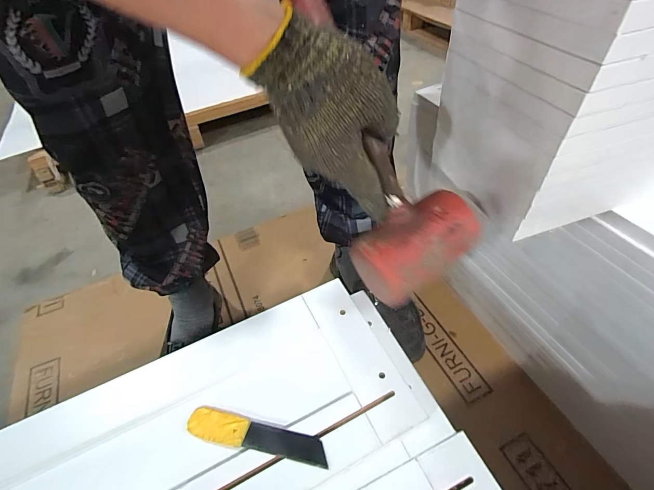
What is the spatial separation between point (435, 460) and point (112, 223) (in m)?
0.414

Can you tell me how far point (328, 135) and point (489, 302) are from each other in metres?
0.441

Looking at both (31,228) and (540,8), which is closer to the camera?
(540,8)

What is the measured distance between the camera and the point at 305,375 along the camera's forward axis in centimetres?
28.5

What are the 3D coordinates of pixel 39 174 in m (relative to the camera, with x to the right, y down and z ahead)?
(-0.900, -0.220, 1.102)

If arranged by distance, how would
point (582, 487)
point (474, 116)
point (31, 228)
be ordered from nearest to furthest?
point (474, 116) < point (582, 487) < point (31, 228)

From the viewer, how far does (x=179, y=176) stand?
1.466 feet

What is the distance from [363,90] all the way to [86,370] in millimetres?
657

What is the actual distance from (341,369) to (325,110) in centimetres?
19.5

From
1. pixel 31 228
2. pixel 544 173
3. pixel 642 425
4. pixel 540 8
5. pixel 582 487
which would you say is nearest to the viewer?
pixel 540 8

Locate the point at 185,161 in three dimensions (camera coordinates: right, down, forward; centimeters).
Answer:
(-17.9, -10.6, 44.6)

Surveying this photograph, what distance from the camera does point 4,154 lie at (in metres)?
1.175

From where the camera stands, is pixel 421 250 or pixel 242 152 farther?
pixel 242 152

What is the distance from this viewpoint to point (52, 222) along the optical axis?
3.602 ft

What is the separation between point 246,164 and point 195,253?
88.7cm

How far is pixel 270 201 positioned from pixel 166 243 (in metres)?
0.606

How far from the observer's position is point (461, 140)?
34.1cm

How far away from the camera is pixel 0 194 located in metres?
1.193

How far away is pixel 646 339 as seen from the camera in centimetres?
34.8

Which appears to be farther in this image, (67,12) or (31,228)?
(31,228)

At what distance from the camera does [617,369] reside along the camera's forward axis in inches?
15.34

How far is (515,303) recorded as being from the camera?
49.7cm

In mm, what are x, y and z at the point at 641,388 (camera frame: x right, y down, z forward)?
(331, 151, 370)
